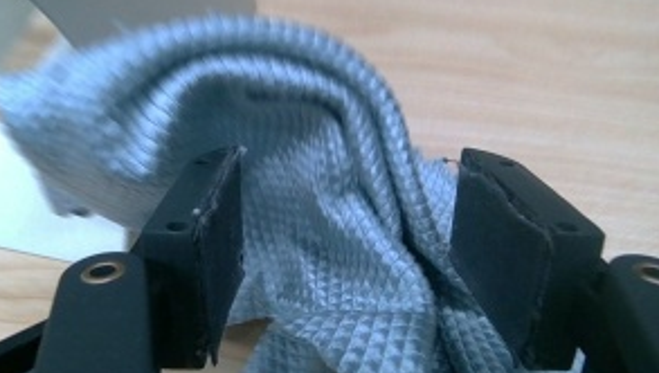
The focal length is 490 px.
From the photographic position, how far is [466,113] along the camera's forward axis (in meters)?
0.18

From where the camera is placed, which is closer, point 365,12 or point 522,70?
point 522,70

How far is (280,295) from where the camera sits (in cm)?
11.8

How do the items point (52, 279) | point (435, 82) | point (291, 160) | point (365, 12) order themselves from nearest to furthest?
point (291, 160)
point (52, 279)
point (435, 82)
point (365, 12)

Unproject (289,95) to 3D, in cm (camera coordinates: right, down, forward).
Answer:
(-0.8, -1.9, 9.9)

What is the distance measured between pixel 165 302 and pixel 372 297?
4.9cm

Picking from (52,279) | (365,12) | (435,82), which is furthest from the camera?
(365,12)

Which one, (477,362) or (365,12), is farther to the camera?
(365,12)

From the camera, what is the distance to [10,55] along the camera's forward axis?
0.22m

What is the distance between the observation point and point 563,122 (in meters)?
0.17

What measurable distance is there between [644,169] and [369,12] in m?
0.12

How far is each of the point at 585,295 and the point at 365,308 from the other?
4.5 cm

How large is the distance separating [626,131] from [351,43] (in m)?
0.11

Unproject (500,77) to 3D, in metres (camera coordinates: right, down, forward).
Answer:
(0.066, -0.042, 0.190)

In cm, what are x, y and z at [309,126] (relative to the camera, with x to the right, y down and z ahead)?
(-0.5, -1.3, 10.9)

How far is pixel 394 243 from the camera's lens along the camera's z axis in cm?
10.7

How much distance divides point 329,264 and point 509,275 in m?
0.04

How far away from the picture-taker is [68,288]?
0.210ft

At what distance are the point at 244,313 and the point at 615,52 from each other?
17.3cm

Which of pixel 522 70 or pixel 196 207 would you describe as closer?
pixel 196 207

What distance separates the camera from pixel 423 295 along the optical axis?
10.3 centimetres

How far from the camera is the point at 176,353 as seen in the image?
0.07 meters

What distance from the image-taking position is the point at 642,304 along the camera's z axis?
2.50 inches
